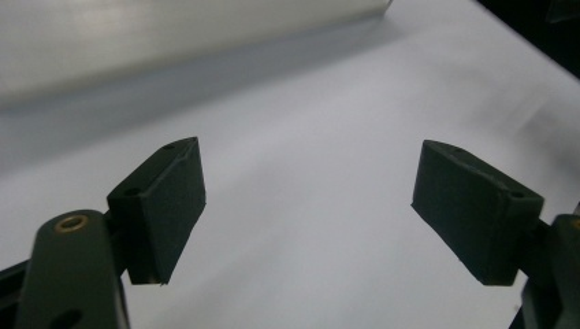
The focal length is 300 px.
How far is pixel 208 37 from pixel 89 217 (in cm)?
20.7

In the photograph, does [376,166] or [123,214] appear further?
[376,166]

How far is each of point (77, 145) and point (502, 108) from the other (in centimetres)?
41.4

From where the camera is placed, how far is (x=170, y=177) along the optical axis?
8.2 cm

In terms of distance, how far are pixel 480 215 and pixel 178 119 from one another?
0.187 meters

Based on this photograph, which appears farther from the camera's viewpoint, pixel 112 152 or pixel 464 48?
pixel 464 48

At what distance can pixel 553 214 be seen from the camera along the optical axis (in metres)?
0.275

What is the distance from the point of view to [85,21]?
0.690 feet

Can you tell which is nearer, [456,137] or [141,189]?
[141,189]

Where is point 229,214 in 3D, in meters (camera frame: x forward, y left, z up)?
(0.182, 0.037, -0.031)

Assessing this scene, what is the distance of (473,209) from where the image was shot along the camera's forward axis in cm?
8.1

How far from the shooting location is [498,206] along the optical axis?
7.4 centimetres

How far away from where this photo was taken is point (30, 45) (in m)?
0.188

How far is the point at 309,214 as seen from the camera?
19.9 centimetres

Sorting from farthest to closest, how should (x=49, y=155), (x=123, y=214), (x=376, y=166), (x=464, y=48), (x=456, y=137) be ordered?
(x=464, y=48) > (x=456, y=137) > (x=376, y=166) > (x=49, y=155) > (x=123, y=214)

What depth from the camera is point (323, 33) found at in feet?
1.019

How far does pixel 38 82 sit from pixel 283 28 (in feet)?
0.645

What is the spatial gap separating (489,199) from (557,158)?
0.348 metres

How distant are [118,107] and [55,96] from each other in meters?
0.037

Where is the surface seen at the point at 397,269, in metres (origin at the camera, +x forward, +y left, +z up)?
(0.197, -0.073, -0.070)

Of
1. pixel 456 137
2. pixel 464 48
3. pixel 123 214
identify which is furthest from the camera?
pixel 464 48

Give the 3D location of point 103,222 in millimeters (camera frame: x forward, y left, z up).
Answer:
(68, 43, -14)

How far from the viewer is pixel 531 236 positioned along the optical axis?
72mm
